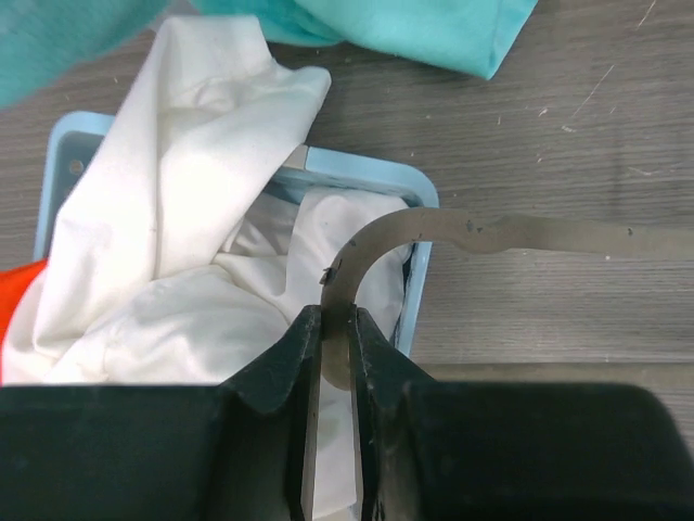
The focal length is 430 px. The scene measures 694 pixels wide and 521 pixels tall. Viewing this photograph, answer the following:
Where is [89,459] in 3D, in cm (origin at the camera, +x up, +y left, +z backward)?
(-1.4, 1.8, -3.0)

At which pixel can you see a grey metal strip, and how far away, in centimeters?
(435, 228), 14.9 centimeters

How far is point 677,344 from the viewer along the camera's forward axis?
0.25 metres

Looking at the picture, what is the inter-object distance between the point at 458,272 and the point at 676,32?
182mm

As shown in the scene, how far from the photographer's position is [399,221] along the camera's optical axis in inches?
5.73

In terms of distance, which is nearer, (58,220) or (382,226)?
(382,226)

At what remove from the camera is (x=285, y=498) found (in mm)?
69

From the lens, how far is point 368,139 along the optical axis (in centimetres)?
27.7

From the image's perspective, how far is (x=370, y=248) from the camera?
0.14 meters

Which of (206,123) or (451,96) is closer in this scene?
(206,123)

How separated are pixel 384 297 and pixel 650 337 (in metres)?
0.17

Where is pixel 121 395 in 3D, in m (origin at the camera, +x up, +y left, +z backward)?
(-0.010, 0.017, -0.033)

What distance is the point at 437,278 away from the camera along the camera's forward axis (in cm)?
27.4

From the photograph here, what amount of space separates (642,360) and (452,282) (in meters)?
0.12

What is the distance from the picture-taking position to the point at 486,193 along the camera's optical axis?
0.27 metres

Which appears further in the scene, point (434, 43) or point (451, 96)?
point (451, 96)

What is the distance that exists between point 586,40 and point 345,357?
241 mm

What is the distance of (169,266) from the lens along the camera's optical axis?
21.7cm
